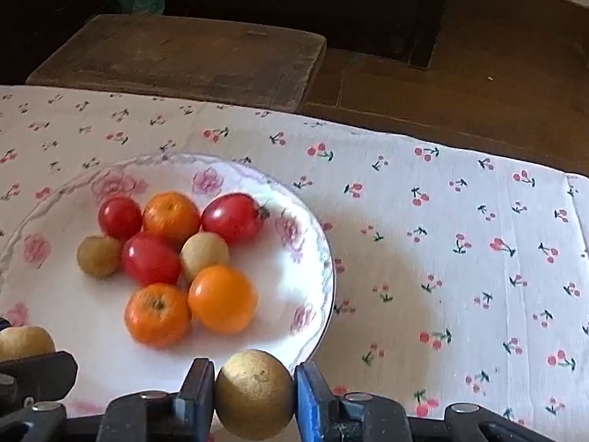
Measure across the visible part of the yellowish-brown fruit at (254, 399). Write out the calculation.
True span: about 2.6 cm
Edge pixels: (254, 350), (254, 441)
Span in pixels = 441 - 350 = 91 px
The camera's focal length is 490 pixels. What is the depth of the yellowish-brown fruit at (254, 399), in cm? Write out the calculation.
Depth = focal length * true span / span in pixels = 490 * 2.6 / 91 = 14.0 cm
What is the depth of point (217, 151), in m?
0.359
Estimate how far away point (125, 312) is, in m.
0.247
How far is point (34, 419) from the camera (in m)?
0.082
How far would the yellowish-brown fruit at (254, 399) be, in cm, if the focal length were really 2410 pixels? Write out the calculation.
Depth = focal length * true span / span in pixels = 2410 * 2.6 / 91 = 68.9 cm
